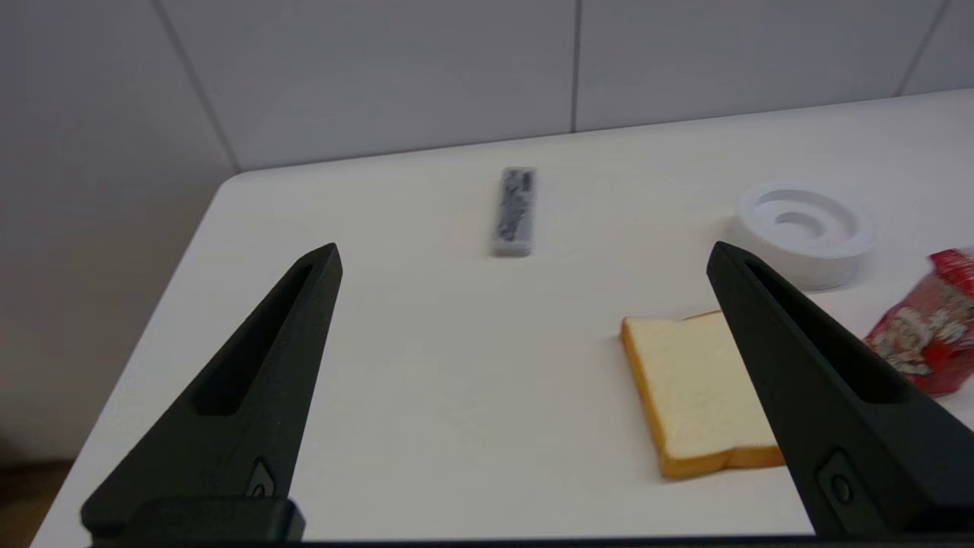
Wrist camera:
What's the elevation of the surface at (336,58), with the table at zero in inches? 4.5
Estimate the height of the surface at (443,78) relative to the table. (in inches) 3.2
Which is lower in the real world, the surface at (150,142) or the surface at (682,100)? surface at (682,100)
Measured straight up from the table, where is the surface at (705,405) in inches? 0.8
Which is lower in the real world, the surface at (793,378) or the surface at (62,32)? surface at (62,32)
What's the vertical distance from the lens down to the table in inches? 11.4
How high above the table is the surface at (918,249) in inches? 0.0
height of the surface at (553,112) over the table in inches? 1.2
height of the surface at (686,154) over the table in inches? 0.0
